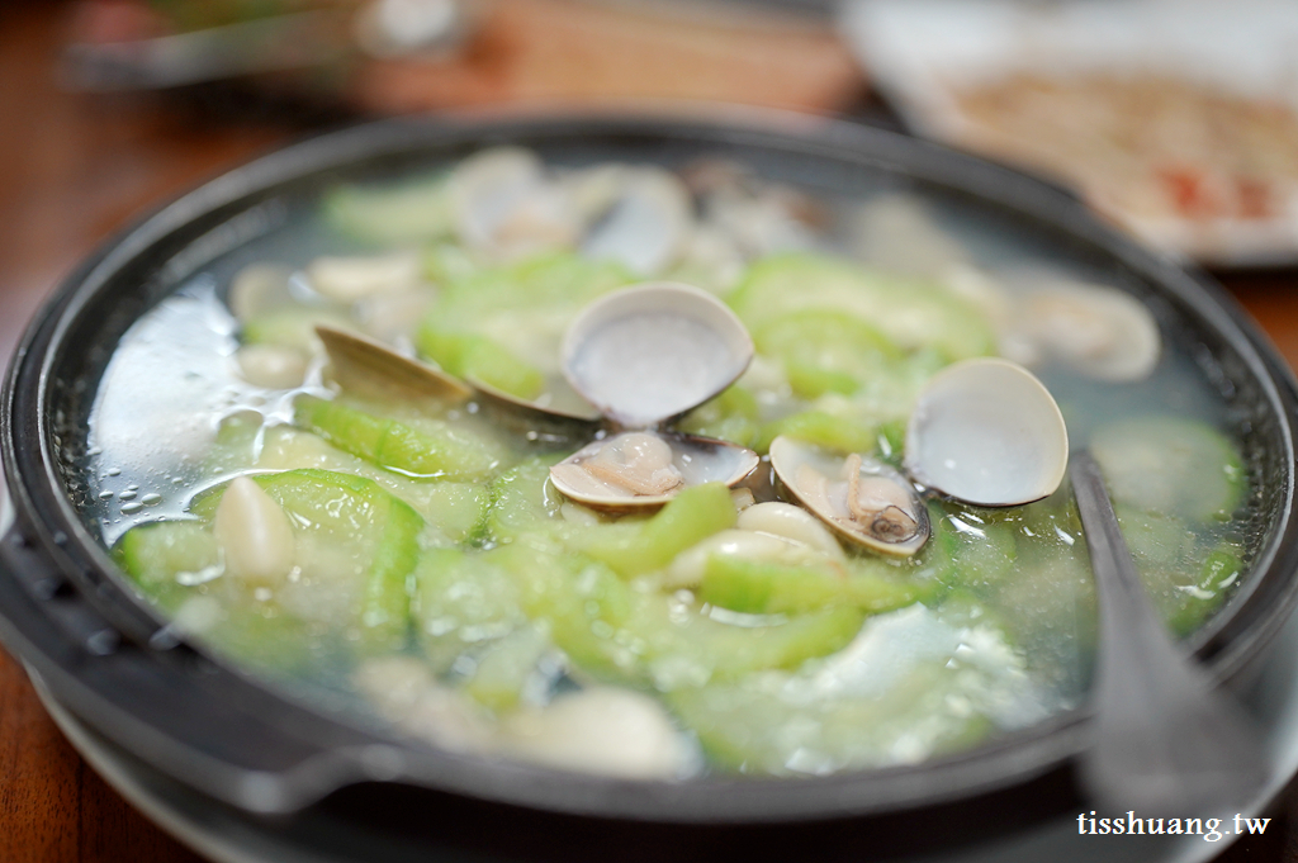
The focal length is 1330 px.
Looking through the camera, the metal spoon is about 10.6 inches away.
